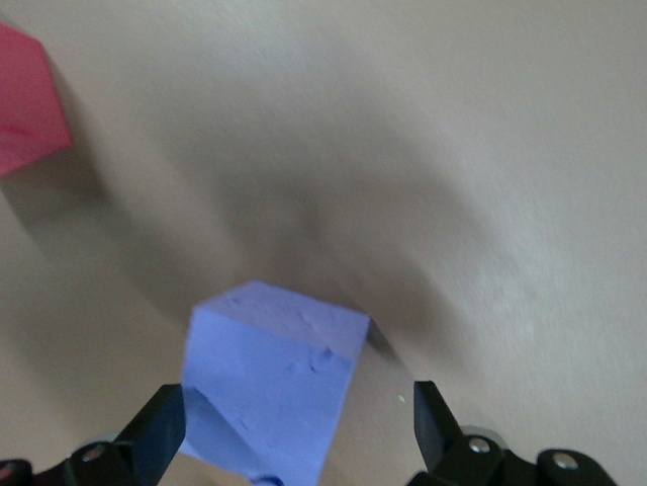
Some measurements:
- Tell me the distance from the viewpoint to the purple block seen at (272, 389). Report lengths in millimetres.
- About 134 millimetres.
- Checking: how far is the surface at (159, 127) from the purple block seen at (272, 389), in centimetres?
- About 14.7 centimetres.
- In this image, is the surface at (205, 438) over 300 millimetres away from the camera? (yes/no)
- No.
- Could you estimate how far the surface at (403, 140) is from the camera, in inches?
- About 7.0 inches.
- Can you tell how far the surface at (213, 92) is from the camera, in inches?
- About 7.7 inches.
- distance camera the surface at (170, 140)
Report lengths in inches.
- About 7.9 inches.
